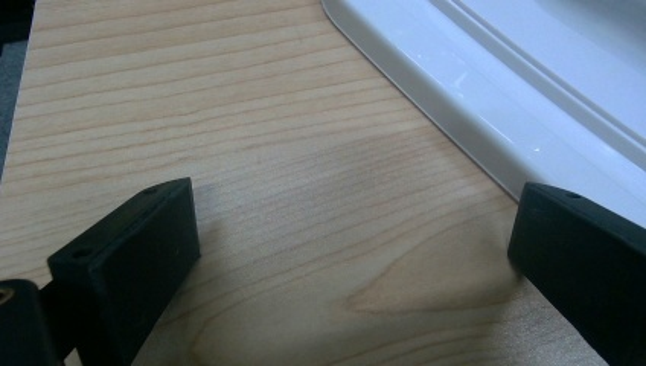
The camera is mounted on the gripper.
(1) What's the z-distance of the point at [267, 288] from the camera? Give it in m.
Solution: Roughly 0.096 metres.
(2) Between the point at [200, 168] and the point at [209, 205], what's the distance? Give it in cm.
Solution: Somewhere around 1.4 centimetres.
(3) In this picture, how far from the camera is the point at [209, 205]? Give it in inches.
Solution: Estimated at 4.2 inches.
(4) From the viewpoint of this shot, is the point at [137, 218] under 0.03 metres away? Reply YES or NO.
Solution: NO
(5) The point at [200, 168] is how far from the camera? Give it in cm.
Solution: It's about 11.1 centimetres away.
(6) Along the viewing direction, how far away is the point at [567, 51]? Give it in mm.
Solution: The point at [567, 51] sits about 131 millimetres away.
